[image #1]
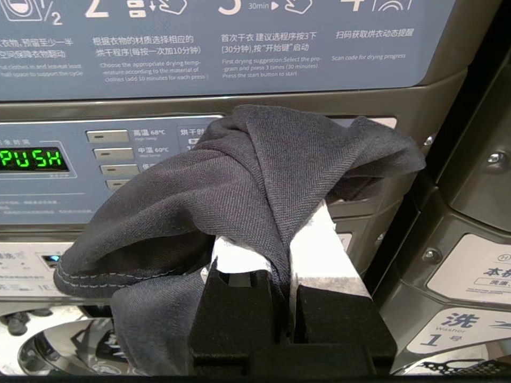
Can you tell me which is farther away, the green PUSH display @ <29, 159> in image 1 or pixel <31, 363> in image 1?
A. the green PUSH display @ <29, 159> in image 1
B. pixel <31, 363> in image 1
B. pixel <31, 363> in image 1
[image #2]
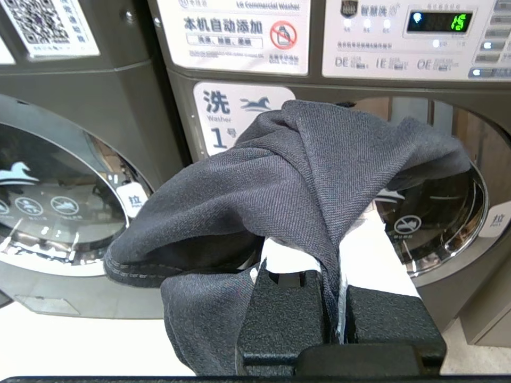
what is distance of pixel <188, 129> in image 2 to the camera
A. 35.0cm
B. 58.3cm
B. 58.3cm
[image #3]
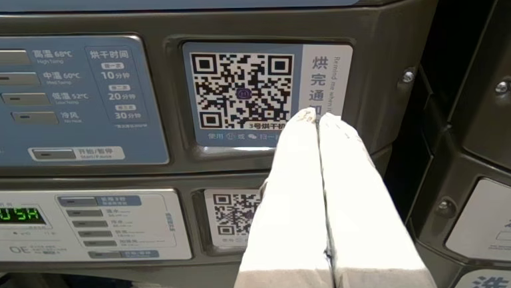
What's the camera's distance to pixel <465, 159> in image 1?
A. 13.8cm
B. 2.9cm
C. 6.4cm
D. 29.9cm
D. 29.9cm
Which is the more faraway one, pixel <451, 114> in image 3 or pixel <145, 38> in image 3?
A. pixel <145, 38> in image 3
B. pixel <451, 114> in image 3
B. pixel <451, 114> in image 3
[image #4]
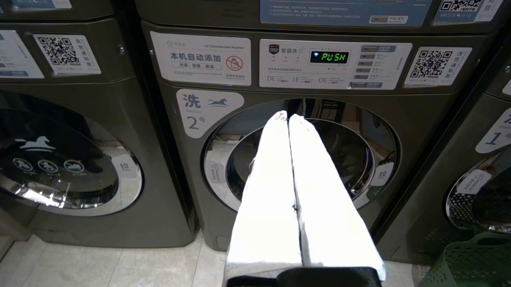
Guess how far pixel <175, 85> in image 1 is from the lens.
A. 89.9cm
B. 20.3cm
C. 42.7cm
B. 20.3cm
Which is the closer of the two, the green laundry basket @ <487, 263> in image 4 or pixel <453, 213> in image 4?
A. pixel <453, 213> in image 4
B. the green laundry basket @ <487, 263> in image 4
A. pixel <453, 213> in image 4
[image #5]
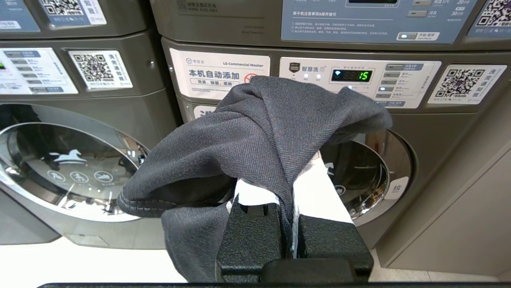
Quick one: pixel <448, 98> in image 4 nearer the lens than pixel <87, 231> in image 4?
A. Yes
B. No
A. Yes
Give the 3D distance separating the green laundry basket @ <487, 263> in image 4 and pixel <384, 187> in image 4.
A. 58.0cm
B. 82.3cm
A. 58.0cm
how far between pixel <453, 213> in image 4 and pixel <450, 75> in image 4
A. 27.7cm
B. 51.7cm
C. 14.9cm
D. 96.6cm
B. 51.7cm
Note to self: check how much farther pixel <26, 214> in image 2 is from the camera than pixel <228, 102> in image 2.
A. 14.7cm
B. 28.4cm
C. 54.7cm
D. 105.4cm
B. 28.4cm
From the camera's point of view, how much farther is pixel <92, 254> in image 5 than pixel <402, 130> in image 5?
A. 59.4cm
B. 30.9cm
A. 59.4cm
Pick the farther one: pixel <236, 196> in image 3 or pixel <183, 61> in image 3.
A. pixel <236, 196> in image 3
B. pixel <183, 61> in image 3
A. pixel <236, 196> in image 3
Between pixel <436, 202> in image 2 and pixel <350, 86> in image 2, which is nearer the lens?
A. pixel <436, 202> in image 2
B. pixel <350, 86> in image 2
B. pixel <350, 86> in image 2
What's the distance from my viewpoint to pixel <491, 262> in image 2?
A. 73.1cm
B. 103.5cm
A. 73.1cm
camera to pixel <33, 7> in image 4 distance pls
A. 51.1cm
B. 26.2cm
A. 51.1cm
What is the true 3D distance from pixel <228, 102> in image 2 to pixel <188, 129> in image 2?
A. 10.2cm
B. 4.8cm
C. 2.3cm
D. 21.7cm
A. 10.2cm
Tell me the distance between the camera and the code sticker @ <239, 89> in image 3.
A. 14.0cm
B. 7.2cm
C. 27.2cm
C. 27.2cm
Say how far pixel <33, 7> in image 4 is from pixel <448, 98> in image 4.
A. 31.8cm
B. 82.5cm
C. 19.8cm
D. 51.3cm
B. 82.5cm
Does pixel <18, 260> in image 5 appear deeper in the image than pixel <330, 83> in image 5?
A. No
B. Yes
B. Yes
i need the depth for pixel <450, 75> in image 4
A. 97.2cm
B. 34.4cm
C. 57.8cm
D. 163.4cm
C. 57.8cm
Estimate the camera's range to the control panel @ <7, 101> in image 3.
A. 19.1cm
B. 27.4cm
B. 27.4cm
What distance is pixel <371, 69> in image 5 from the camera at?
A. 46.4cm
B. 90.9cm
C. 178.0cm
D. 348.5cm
A. 46.4cm
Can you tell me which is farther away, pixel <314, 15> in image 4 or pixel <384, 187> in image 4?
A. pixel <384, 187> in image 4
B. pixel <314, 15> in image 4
A. pixel <384, 187> in image 4
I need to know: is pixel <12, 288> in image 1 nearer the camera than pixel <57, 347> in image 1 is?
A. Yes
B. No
A. Yes
